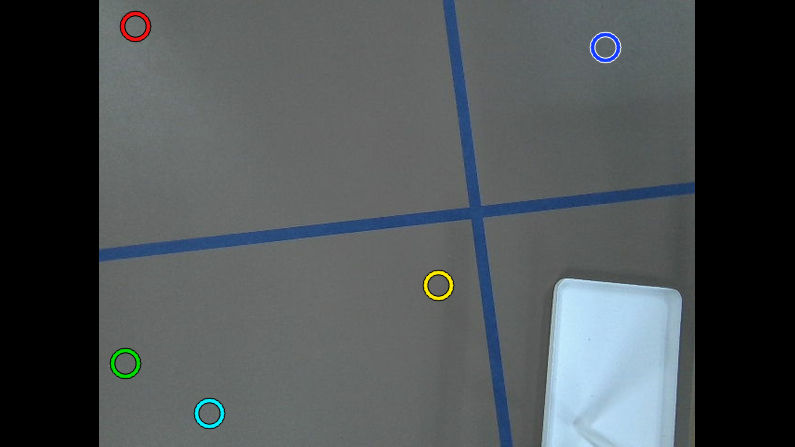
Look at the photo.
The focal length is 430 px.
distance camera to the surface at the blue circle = 38 centimetres
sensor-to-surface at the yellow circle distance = 36 centimetres
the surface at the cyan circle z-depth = 35 centimetres
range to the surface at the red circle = 37 centimetres
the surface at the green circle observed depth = 35 centimetres
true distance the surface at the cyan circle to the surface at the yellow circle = 21 centimetres
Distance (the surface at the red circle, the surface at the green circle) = 28 centimetres
